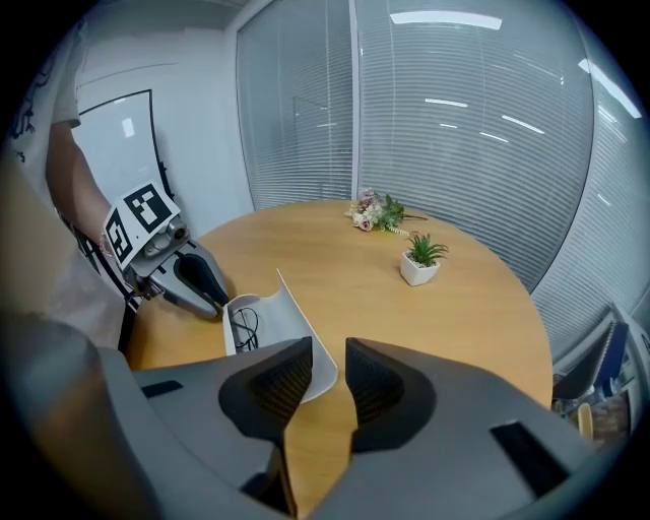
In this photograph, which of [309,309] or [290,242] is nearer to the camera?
[309,309]

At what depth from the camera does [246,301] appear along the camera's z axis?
21.4 cm

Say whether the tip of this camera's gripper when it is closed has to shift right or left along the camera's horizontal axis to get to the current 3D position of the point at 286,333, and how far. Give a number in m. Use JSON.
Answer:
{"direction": "left", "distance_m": 0.045}

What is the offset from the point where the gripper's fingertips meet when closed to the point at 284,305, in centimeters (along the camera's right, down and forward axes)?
(-5.6, 1.5, 11.8)

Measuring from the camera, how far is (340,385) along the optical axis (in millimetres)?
134

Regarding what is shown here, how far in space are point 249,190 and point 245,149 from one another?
402mm

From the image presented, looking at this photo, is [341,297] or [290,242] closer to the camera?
[341,297]

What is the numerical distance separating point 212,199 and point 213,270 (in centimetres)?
138.6

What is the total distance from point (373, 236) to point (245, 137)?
5.023ft

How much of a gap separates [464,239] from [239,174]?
1730mm

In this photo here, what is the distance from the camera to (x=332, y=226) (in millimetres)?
475

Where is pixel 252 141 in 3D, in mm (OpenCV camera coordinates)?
(-647, -1042, 1066)

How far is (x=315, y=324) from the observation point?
0.20 meters

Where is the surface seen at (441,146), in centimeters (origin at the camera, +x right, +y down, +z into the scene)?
(49.4, -49.0, 47.5)

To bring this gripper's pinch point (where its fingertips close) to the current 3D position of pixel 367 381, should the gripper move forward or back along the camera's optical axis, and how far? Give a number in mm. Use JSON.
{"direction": "back", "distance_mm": 32}

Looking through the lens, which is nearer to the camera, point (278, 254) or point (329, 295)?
point (329, 295)

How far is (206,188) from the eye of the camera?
3.519ft

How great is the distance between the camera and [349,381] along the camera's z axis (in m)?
0.09

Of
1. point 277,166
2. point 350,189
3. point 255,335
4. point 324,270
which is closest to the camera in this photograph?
point 255,335

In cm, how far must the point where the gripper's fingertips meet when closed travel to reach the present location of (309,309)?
11.8

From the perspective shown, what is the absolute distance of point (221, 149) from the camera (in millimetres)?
1046

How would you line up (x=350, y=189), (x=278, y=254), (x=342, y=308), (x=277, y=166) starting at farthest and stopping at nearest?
(x=277, y=166)
(x=350, y=189)
(x=278, y=254)
(x=342, y=308)

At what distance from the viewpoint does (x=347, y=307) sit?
0.22 meters

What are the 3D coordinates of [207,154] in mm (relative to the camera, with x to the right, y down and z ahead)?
(-1040, -928, 983)

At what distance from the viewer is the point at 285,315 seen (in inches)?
8.30

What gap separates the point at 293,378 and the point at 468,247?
554mm

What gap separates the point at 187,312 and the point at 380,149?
3.013 feet
